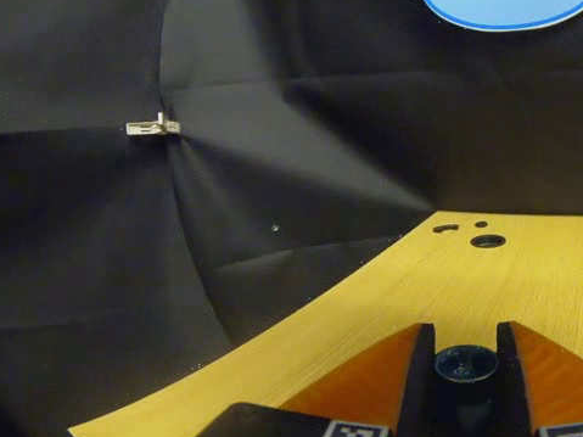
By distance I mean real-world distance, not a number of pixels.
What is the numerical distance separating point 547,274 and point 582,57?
347 mm

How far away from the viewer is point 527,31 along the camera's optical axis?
1.296 ft

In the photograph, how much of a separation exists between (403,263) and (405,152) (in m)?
0.237

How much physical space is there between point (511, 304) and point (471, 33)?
1.414 feet

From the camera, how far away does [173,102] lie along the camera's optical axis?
0.633 meters

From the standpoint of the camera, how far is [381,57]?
56.2cm

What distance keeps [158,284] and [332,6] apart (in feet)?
2.020

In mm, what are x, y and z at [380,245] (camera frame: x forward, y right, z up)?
(791, 182, -64)

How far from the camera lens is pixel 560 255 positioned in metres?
0.446

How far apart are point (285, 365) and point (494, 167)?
47.7 cm

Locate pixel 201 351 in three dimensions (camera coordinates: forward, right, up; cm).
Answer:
(71.3, -19.9, -29.1)

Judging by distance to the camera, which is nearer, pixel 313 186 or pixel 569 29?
pixel 569 29

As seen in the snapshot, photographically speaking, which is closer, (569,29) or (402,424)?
(402,424)

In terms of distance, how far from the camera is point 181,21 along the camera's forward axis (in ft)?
1.962

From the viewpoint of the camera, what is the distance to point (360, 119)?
0.652 metres

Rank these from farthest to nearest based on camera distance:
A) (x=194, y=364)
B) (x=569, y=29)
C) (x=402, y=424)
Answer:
(x=194, y=364) → (x=569, y=29) → (x=402, y=424)

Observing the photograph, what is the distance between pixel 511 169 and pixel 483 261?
0.190 m

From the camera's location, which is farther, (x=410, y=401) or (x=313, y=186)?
(x=313, y=186)

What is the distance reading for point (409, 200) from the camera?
717mm

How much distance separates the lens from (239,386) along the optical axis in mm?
315

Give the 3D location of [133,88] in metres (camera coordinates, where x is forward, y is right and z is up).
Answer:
(0.582, -0.284, 0.214)

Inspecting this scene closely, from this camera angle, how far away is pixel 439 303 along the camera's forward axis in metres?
0.407

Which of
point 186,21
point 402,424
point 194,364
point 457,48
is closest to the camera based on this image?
point 402,424
